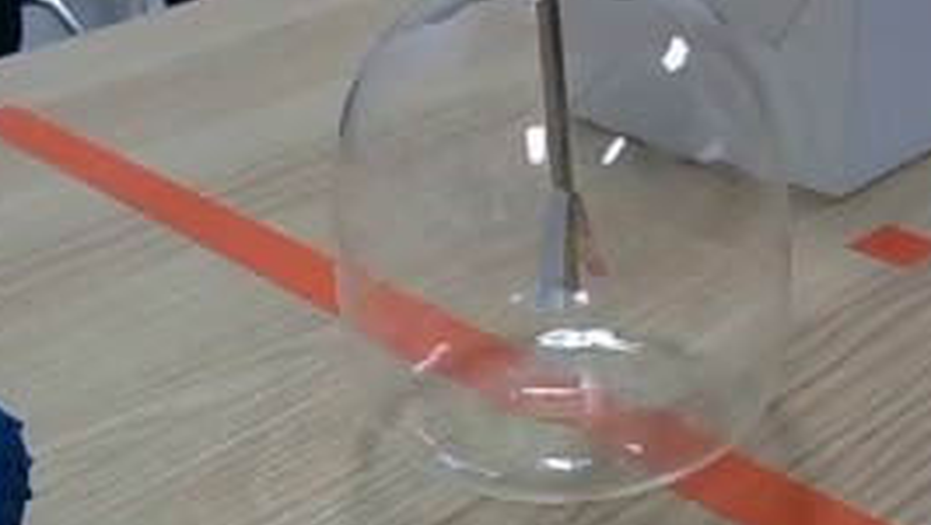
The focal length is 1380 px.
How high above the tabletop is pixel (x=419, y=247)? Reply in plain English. Its height is 61 mm.
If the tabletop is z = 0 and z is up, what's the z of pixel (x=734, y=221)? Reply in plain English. It's 59 mm up.
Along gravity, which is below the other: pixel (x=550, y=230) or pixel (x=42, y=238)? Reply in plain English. Pixel (x=42, y=238) is lower.
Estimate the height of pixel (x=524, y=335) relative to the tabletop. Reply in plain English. Its height is 46 mm.
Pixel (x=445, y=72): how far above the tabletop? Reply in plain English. Its height is 89 mm.
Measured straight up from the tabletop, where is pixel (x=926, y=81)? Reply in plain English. It's 25 mm up.
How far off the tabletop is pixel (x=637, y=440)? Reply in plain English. Its height is 21 mm.
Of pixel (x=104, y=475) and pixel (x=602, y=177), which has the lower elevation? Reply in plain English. It's pixel (x=104, y=475).
